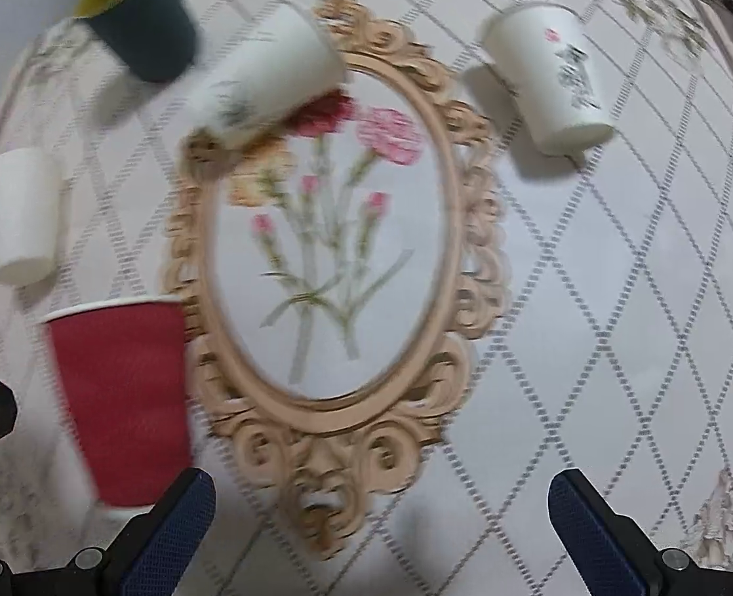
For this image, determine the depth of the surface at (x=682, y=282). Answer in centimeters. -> 21.7 cm
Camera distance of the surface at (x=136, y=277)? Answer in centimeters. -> 24.6 cm
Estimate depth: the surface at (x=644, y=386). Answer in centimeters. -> 20.7 cm
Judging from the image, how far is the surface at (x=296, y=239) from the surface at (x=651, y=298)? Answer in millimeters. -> 229 mm
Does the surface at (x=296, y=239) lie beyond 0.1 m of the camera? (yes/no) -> yes
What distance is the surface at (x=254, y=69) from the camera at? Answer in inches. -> 7.9 in
